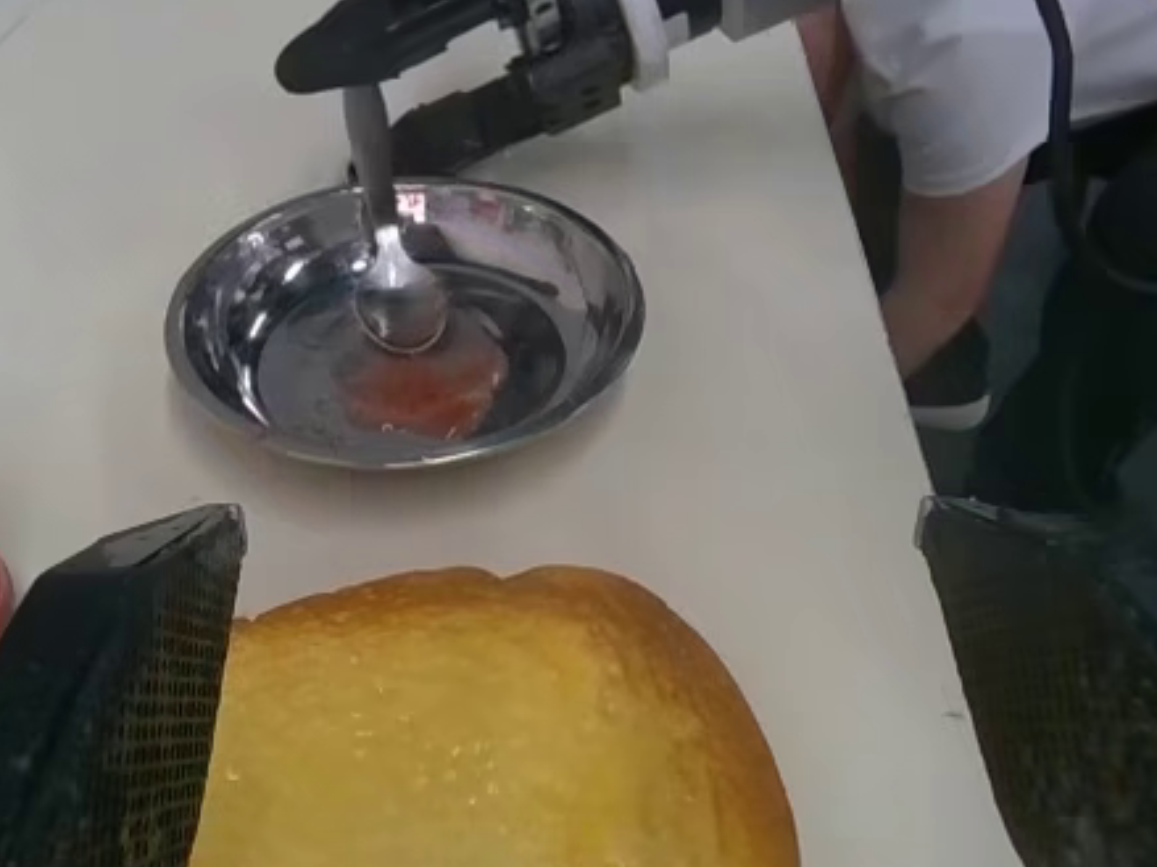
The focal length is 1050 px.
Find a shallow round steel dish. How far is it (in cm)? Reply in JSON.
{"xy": [262, 330], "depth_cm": 31.9}
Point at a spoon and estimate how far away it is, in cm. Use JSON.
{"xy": [401, 293], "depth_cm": 32.5}
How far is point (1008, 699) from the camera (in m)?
0.086
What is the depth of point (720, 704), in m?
0.195
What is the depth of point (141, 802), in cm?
7.1
